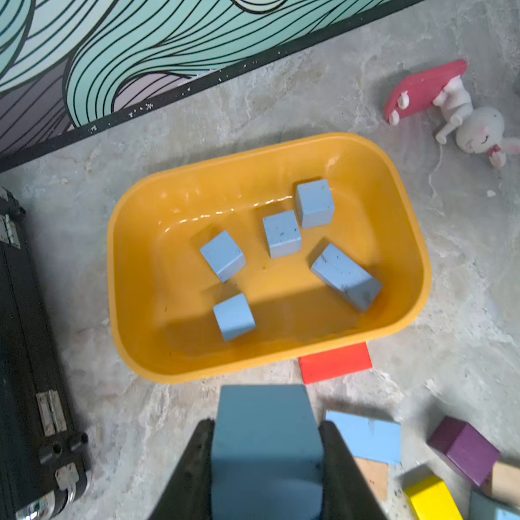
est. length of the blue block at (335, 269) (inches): 2.4
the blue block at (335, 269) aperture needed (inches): 1.2
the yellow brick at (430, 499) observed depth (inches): 8.7
